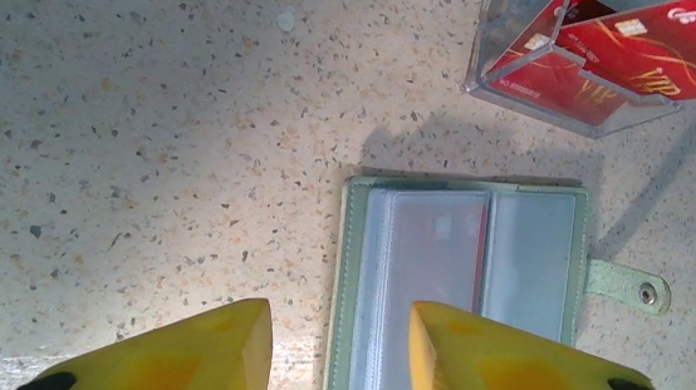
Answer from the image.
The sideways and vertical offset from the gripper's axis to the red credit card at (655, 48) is 12.6 centimeters right and 2.0 centimeters up.
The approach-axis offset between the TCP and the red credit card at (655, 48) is 12.7 centimeters.
